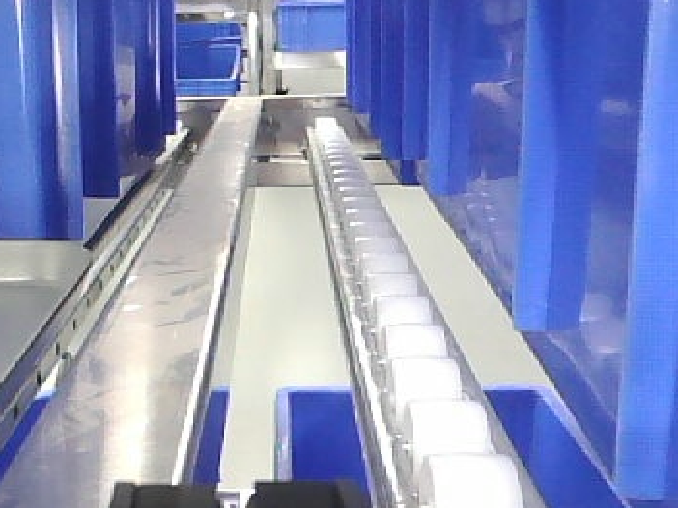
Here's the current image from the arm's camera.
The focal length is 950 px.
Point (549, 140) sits 12 inches from the camera.
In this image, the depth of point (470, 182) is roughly 19 inches.
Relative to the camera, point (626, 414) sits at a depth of 9 inches.
